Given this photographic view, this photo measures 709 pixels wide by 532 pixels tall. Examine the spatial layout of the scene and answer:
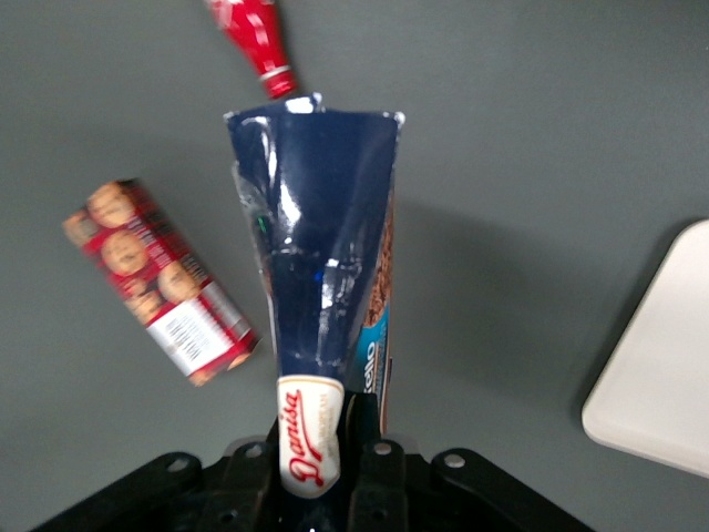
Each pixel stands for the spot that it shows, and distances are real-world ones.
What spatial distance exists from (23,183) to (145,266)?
164mm

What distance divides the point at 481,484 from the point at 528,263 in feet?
1.056

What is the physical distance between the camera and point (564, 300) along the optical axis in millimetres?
399

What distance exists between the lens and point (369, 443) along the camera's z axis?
11.8cm

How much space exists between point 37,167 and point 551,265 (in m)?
0.495

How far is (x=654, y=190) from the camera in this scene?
0.358 meters

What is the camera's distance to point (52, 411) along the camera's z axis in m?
0.514

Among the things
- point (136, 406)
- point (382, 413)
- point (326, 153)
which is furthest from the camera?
point (136, 406)

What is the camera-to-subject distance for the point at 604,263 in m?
0.384

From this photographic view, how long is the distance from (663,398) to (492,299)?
0.182 metres

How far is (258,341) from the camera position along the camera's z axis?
0.458 meters

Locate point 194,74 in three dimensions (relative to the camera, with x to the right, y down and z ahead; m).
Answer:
(-0.144, -0.174, 0.377)

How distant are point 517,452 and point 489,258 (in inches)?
8.71

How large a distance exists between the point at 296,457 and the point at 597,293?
14.66 inches

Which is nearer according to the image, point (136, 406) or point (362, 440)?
point (362, 440)

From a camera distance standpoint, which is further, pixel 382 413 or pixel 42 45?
pixel 42 45

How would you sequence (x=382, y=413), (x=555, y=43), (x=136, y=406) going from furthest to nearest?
(x=136, y=406) > (x=555, y=43) > (x=382, y=413)

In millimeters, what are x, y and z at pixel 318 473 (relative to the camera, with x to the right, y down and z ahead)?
(-10, 51, 109)

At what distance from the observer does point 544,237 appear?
0.379 metres

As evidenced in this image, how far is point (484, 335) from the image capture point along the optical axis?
41.7 cm

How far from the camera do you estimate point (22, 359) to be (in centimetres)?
49.3

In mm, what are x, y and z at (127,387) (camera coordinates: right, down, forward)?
(-268, 135, 498)

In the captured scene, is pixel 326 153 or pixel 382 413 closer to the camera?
pixel 326 153
